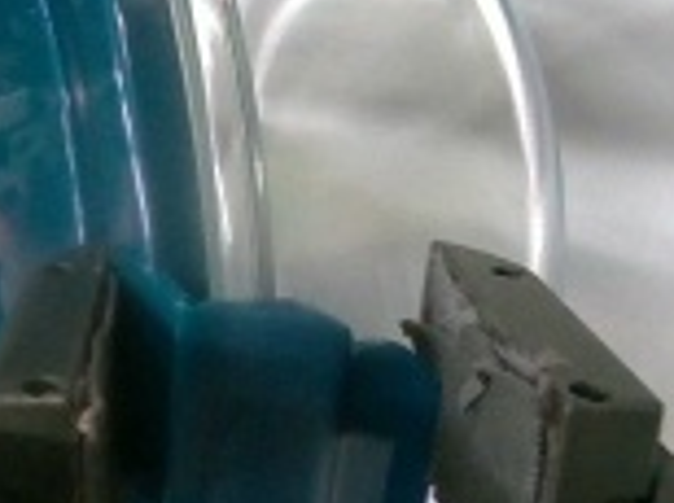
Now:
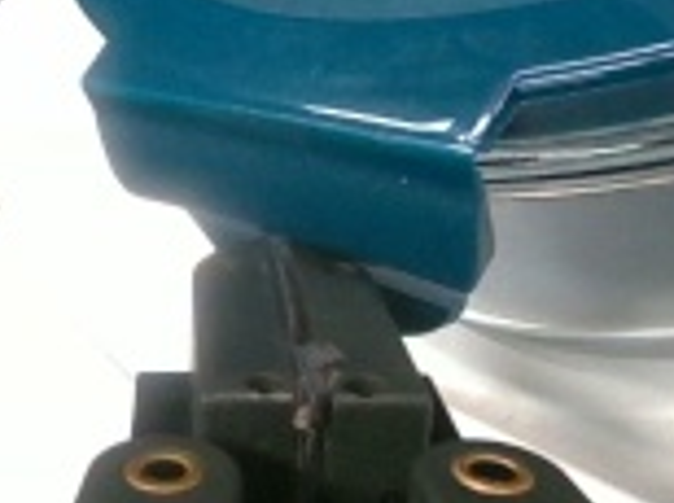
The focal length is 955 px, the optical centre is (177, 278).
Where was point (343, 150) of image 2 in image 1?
moved
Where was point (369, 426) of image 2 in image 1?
on the gripper
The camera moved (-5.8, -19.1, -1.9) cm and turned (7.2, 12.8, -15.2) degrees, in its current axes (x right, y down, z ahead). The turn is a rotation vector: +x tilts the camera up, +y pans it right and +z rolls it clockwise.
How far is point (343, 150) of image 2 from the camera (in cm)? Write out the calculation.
Same point in image 1: it moved, so can't triangulate
Depth by eye ≈ 8.4 cm
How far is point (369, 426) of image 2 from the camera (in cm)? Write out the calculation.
Same point in image 1: it moves with the camera, so can't triangulate
Depth by eye ≈ 7.8 cm
